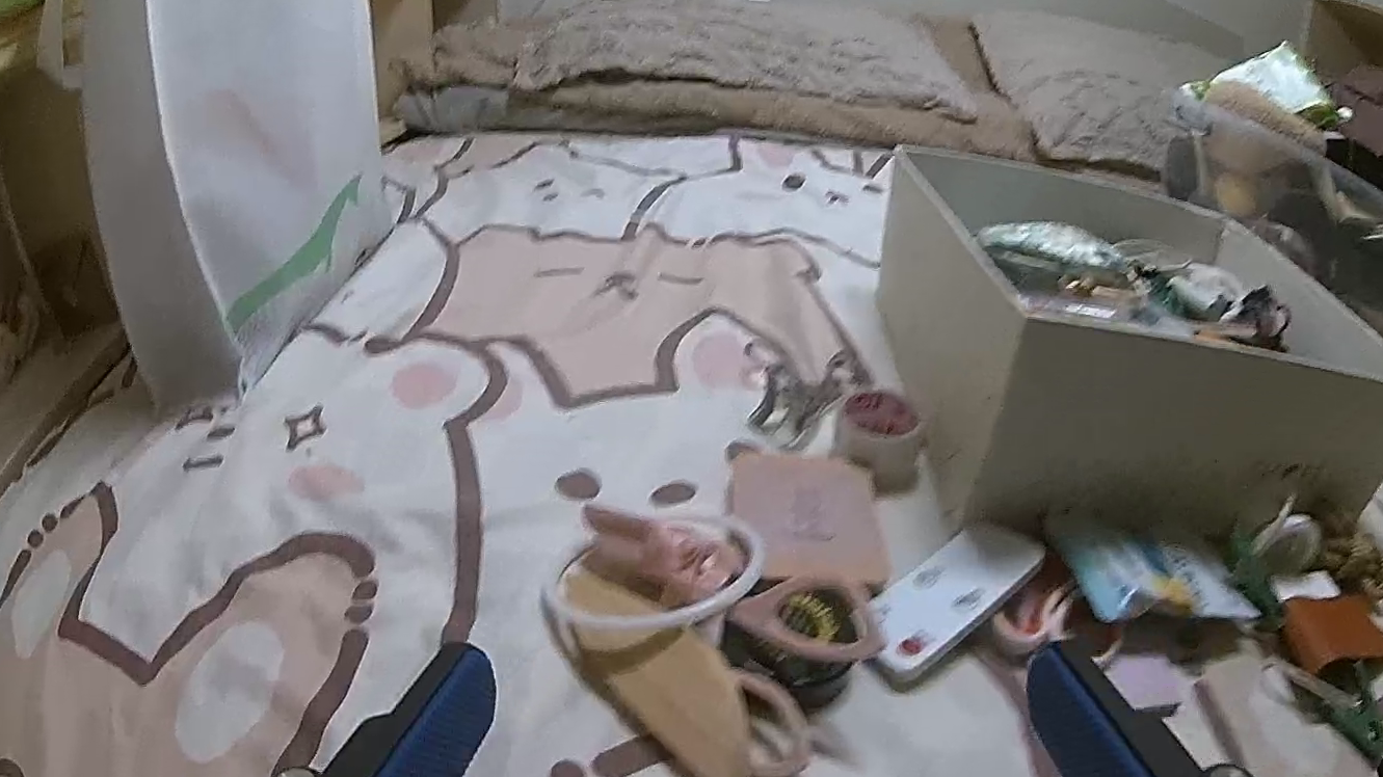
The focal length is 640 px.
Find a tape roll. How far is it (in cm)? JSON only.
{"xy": [879, 430], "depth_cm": 30.1}
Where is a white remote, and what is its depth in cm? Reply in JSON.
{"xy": [926, 613], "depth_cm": 23.0}
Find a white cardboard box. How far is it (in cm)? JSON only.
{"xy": [1047, 411], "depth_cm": 22.8}
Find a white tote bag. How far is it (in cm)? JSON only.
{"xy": [262, 201], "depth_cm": 27.1}
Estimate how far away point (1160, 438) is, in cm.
23.4
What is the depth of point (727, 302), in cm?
43.2
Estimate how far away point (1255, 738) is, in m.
0.187
